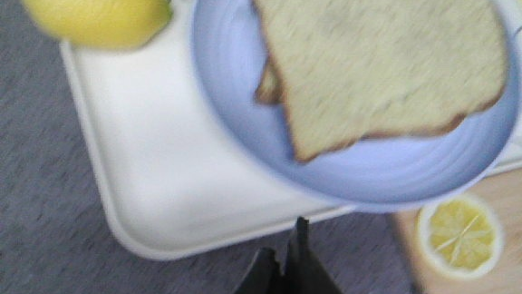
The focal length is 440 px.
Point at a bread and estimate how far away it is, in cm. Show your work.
Location: (373, 60)
Edges: (277, 75), (503, 30)
Span in pixels = sqrt((503 - 277)**2 + (75 - 30)**2) = 230 px
True span ~ 13.4 cm
Depth = focal length * true span / span in pixels = 440 * 13.4 / 230 = 25.6 cm
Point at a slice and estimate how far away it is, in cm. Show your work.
Location: (459, 235)
Edges: (420, 251), (500, 226)
Span in pixels = sqrt((500 - 420)**2 + (251 - 226)**2) = 84 px
True span ~ 5.7 cm
Depth = focal length * true span / span in pixels = 440 * 5.7 / 84 = 29.9 cm
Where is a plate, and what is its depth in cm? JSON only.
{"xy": [393, 174], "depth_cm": 29.4}
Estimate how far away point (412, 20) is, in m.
0.261
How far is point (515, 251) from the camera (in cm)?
29.0
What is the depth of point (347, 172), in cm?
29.2
